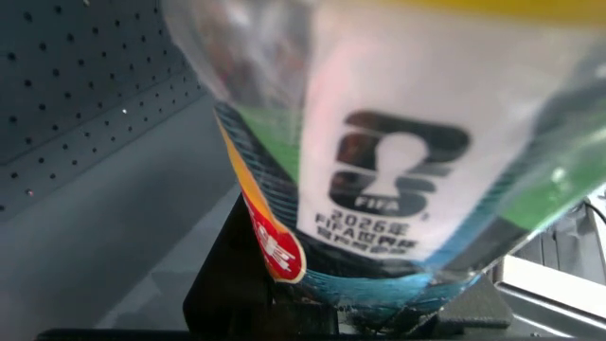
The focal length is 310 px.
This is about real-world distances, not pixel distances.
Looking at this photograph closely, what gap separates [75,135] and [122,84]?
0.242 ft

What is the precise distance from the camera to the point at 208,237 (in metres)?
0.33

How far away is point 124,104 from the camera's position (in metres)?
0.36

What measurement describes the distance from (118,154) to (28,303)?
17.9cm

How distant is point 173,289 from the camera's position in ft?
0.93

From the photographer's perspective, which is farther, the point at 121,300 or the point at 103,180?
the point at 103,180

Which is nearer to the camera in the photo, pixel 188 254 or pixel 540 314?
pixel 188 254

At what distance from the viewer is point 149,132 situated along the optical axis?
416 mm

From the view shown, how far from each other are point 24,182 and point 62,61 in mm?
120

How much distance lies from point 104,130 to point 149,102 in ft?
0.22

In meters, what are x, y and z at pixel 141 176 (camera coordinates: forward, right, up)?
(0.365, -0.190, -0.007)

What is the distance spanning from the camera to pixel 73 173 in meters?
0.34

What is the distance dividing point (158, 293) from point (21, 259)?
125 millimetres

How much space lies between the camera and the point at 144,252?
30.2cm

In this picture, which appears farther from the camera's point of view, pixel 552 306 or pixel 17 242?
pixel 552 306

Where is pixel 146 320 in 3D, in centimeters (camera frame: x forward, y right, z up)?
(26.0, -13.2, -12.5)

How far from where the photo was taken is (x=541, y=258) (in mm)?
455

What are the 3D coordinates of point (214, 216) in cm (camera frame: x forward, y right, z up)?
(34.5, -9.9, -5.0)

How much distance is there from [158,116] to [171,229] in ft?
0.58

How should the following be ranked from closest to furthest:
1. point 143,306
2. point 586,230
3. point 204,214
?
point 143,306 < point 204,214 < point 586,230

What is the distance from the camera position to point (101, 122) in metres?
0.34

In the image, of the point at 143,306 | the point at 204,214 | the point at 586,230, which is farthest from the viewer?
the point at 586,230

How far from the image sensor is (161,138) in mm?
413
